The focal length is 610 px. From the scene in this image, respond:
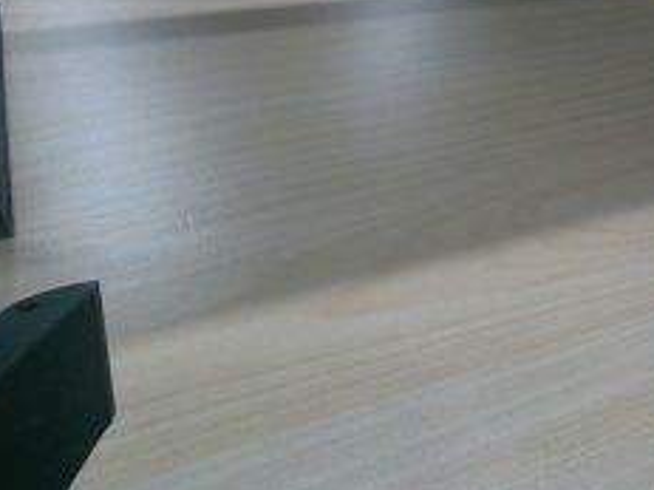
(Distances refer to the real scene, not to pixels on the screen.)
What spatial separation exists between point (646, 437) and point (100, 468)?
0.164m

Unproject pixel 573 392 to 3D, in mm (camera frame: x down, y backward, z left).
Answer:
(49, -200, -81)

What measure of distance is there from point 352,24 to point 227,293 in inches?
11.50

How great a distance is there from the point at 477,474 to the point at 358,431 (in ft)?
0.119

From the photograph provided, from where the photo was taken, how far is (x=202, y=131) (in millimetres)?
316

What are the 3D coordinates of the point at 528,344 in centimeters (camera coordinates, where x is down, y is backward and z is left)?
(3.5, -21.6, -7.1)

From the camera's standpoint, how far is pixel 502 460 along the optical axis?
7.04 inches

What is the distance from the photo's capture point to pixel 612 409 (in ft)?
0.640

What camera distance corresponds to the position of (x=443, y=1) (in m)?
0.502

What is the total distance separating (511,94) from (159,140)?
0.693ft

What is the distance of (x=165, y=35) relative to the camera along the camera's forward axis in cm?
41.1

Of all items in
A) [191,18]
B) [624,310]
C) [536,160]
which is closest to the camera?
[624,310]

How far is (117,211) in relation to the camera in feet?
0.854

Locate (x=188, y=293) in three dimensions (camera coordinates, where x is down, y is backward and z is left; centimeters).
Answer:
(1.8, -22.5, 5.0)

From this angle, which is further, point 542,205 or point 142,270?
point 542,205

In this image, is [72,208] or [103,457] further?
[72,208]

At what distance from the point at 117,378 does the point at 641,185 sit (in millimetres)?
259

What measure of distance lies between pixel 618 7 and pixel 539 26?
0.108 meters

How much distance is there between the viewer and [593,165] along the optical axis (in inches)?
12.39

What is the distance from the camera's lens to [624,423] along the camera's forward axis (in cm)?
19.1

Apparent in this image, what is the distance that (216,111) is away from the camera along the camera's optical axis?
333 millimetres

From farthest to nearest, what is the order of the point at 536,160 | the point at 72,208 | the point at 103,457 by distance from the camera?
1. the point at 536,160
2. the point at 72,208
3. the point at 103,457

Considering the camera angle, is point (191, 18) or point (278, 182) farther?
point (191, 18)
